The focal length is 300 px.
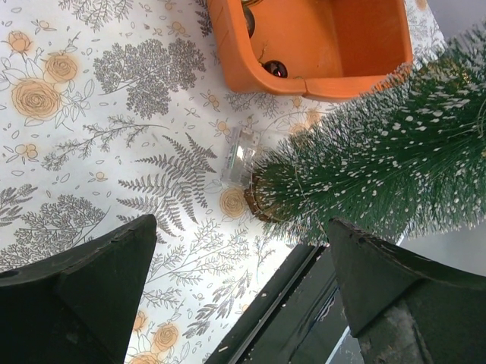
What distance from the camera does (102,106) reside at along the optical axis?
314 mm

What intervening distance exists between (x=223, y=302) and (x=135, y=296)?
266 millimetres

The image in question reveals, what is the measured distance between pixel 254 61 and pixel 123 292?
248mm

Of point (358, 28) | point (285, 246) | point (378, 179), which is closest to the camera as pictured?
point (378, 179)

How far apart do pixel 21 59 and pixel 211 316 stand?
1.117 ft

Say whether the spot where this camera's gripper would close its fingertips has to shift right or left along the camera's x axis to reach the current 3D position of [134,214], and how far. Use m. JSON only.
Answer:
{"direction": "left", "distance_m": 0.118}

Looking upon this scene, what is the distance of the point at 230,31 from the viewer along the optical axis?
0.287 metres

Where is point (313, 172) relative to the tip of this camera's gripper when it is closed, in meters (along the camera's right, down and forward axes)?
(0.055, -0.029, 0.078)

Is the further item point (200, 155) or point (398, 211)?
point (200, 155)

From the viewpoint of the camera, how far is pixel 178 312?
0.340 meters

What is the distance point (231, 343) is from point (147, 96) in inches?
12.60

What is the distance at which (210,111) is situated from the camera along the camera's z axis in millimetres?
374

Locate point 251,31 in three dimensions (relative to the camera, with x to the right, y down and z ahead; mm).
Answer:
(10, -193, 370)

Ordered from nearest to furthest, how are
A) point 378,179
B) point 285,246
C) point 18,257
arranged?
point 378,179
point 18,257
point 285,246

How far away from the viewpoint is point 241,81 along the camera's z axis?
0.336 m

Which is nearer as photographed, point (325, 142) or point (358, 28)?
point (325, 142)

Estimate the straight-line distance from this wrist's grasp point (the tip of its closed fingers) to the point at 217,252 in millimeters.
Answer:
229

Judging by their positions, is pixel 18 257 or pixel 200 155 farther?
pixel 200 155

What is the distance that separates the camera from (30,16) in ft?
0.945

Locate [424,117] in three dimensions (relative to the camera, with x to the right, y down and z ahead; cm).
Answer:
(8.6, -3.2, 14.0)

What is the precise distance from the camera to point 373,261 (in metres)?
0.097

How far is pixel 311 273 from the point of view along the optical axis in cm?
43.6

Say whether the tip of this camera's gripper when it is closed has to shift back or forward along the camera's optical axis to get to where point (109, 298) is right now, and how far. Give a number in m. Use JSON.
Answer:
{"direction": "back", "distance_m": 0.051}

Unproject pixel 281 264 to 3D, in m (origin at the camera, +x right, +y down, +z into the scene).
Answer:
(0.052, 0.111, 0.414)

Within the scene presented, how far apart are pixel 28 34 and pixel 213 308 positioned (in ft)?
1.159

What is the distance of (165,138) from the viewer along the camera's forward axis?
0.345 metres

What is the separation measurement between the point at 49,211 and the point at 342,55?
0.464m
